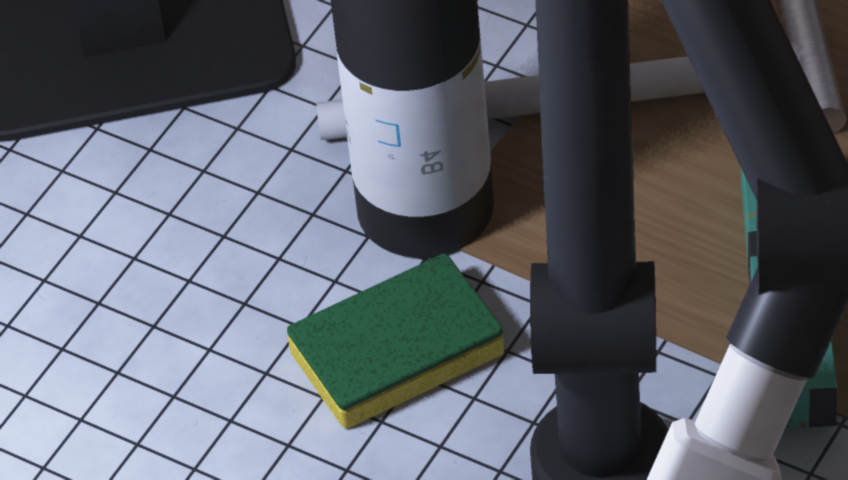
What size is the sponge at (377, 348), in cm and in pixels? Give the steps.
Actual span ≈ 11.7 cm
Edges: (310, 380), (481, 299)
Span in pixels = sqrt((481 - 310)^2 + (380 - 299)^2) = 189 px
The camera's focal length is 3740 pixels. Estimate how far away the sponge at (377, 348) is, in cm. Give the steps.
Distance = focal length * actual span / span in pixels = 3740 * 11.7 / 189 = 231.5 cm
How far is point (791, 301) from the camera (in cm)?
187.6
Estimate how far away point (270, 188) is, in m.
2.407
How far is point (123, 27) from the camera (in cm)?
246.8
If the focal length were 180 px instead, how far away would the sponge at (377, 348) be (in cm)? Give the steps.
Distance = focal length * actual span / span in pixels = 180 * 11.7 / 189 = 11.1 cm
